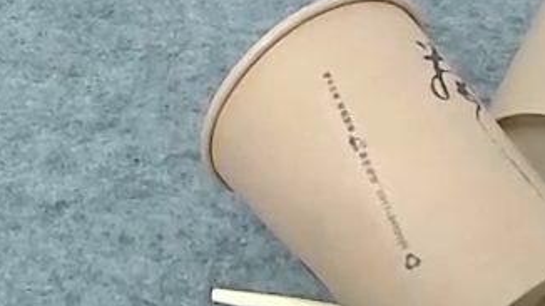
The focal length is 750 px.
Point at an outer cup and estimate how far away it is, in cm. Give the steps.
Pixel: (345, 127)
Edge pixels: (304, 259), (485, 111)
Apparent size = √((485 − 304)² + (259 − 111)²) = 234 px
Actual size ≈ 5.6 cm
Distance = focal length × actual size ÷ apparent size = 750 × 5.6 ÷ 234 = 17.9 cm
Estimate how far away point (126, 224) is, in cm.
23.5
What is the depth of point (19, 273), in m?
0.224
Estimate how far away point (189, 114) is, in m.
0.264
